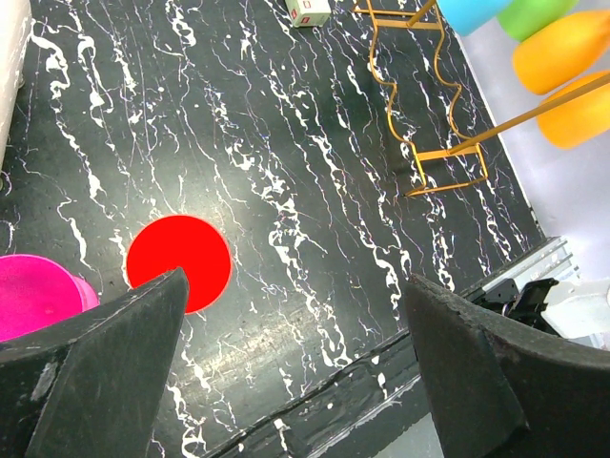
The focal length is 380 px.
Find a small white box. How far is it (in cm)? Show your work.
Location: (308, 13)
Endpoints: (290, 13), (330, 13)
Size in the image = 330 - 290 = 40 px
Physical size ≈ 6.3 cm
Distance from the camera = focal length × physical size / size in the image = 380 × 6.3 / 40 = 59.9 cm
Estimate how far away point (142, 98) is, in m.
0.48
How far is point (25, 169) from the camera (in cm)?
41.3
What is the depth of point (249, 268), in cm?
49.4
